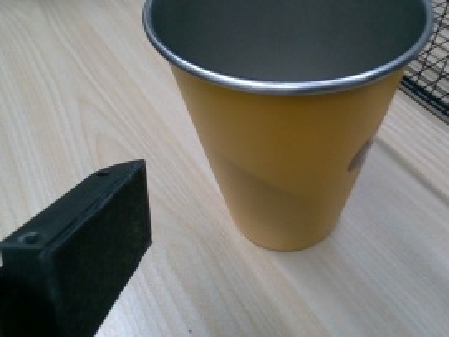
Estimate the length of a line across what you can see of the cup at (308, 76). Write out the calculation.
True size ≈ 7.8 cm
Opposite edges: (196, 129), (432, 18)
Size in the image = √((432 - 196)² + (129 - 18)²) = 261 px
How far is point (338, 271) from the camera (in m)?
0.17
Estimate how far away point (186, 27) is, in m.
0.13
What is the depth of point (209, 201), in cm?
19.4
